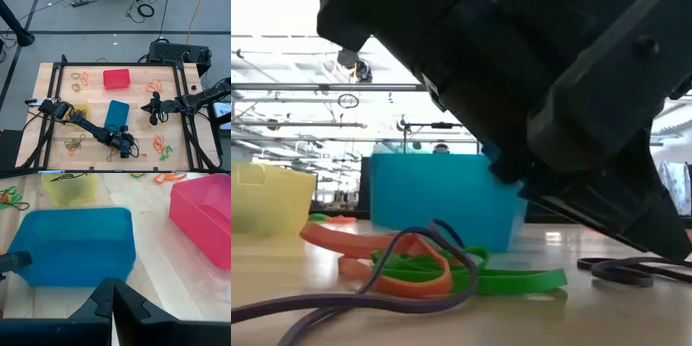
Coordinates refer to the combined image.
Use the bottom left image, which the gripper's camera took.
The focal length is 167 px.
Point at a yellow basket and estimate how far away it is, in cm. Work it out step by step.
Pixel: (69, 182)
Endpoints: (42, 184), (95, 184)
Size in the image = 95 - 42 = 53 px
Actual size: about 12.3 cm
Distance from the camera = focal length * actual size / size in the image = 167 * 12.3 / 53 = 38.8 cm
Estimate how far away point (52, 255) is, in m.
0.319
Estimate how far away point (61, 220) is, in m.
0.316
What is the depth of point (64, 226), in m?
0.323
